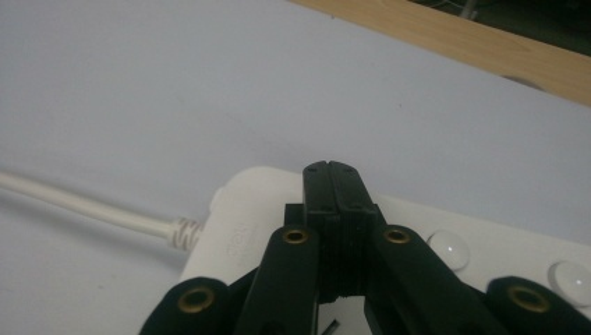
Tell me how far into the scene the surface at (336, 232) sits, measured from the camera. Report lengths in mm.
~73 millimetres
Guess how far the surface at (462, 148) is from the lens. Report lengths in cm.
~17.5 centimetres
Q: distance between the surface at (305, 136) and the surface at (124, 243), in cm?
~10.7 centimetres
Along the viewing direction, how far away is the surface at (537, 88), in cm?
~21.9 centimetres
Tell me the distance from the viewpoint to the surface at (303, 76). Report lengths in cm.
~20.4 centimetres
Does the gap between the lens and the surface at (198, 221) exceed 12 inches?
Nope
